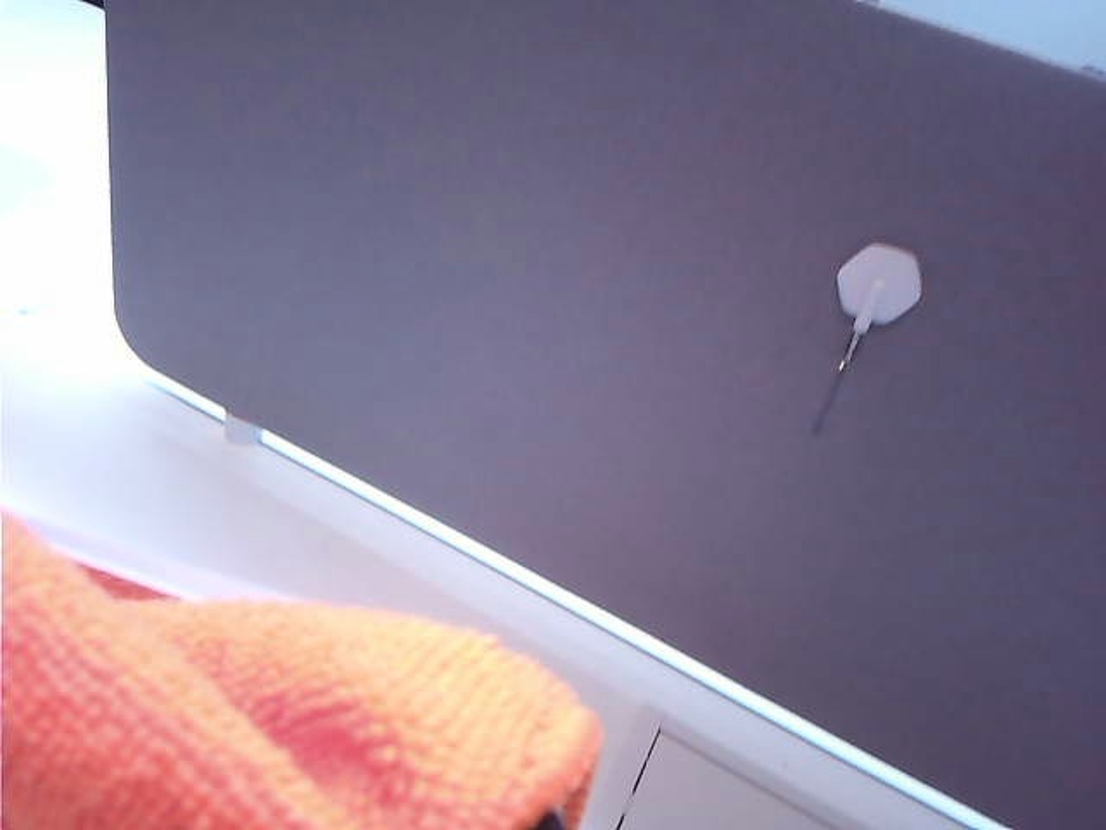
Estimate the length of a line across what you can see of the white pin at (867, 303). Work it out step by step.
Physical size ~ 2.8 cm
Endpoints: (839, 272), (887, 324)
Size in pixels = sqrt((887 - 839)**2 + (324 - 272)**2) = 71 px
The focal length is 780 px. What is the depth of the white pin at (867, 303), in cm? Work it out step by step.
Depth = focal length * physical size / size in pixels = 780 * 2.8 / 71 = 30.8 cm
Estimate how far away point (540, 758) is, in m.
0.086
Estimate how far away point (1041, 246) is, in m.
0.284
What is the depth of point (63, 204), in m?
0.703
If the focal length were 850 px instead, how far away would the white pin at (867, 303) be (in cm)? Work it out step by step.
Depth = focal length * physical size / size in pixels = 850 * 2.8 / 71 = 33.5 cm
